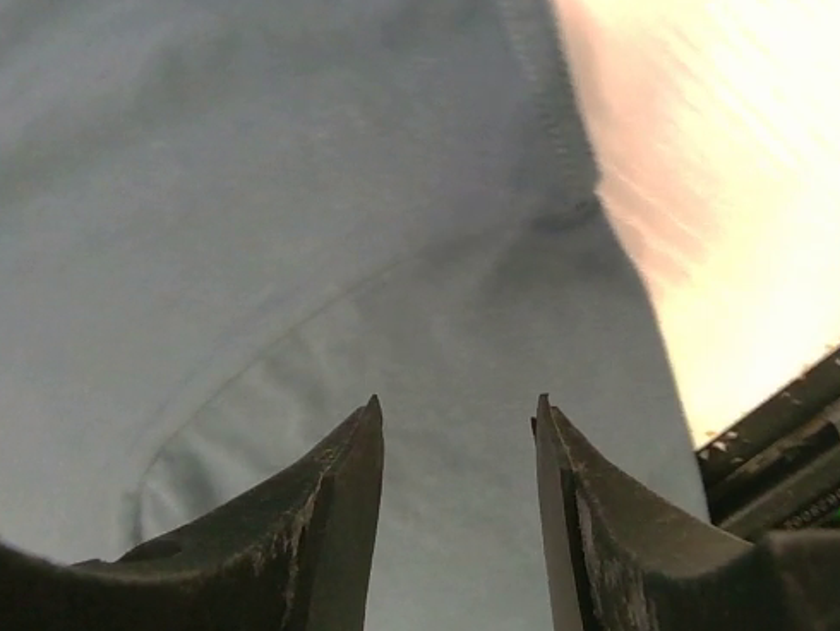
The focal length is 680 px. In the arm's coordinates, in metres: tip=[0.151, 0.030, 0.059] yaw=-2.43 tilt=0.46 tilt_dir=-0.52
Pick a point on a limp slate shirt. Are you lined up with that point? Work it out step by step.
Limp slate shirt: pixel (266, 177)
Going straight down, the gripper lands at: (492, 332)
Gap right in the image: about -0.060 m
Gap up in the image: about 0.044 m
Image right, in the arm's axes = (cos(yaw), sin(yaw)) = (cos(-2.43), sin(-2.43)) = (-0.757, -0.653)
Image up, in the arm's axes = (-sin(yaw), cos(yaw)) = (0.653, -0.757)
Move = gap right * image right + gap up * image up = -0.060 * (-0.757, -0.653) + 0.044 * (0.653, -0.757) = (0.074, 0.006) m
Goal = tip + move = (0.151, 0.030) + (0.074, 0.006) = (0.225, 0.036) m
Distance to move = sqrt(0.074^2 + 0.006^2) = 0.074 m
Lined up (within 0.02 m)? 0.074 >= 0.02, so no
